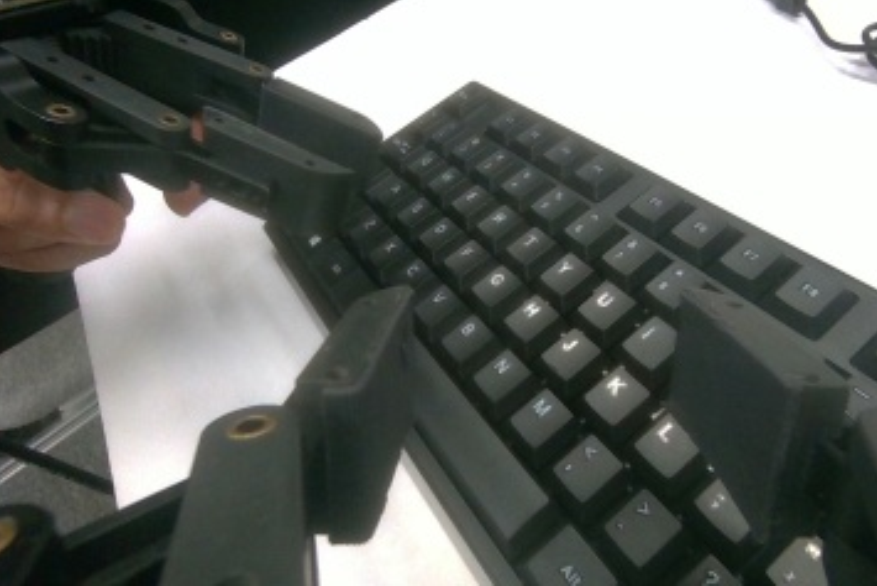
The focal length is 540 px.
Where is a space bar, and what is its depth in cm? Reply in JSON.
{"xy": [510, 503], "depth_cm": 13.7}
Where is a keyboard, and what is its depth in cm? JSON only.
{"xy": [552, 248], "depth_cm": 18.5}
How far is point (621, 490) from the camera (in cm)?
13.3
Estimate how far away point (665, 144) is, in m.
0.236
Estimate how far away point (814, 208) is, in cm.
19.4
